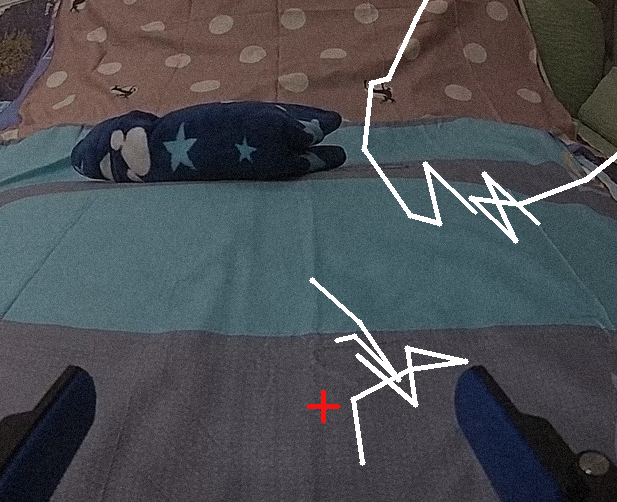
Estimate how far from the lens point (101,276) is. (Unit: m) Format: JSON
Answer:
{"result_m": 0.348}
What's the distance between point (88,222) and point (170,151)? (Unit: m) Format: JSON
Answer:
{"result_m": 0.151}
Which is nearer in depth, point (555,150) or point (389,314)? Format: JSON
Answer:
{"result": "point (389,314)"}
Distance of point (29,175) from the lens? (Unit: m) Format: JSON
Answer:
{"result_m": 0.731}
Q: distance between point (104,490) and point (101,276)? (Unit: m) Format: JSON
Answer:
{"result_m": 0.202}
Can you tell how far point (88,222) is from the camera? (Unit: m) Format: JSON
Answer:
{"result_m": 0.428}
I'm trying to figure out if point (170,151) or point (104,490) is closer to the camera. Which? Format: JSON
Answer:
{"result": "point (104,490)"}
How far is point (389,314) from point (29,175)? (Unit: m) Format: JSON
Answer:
{"result_m": 0.751}
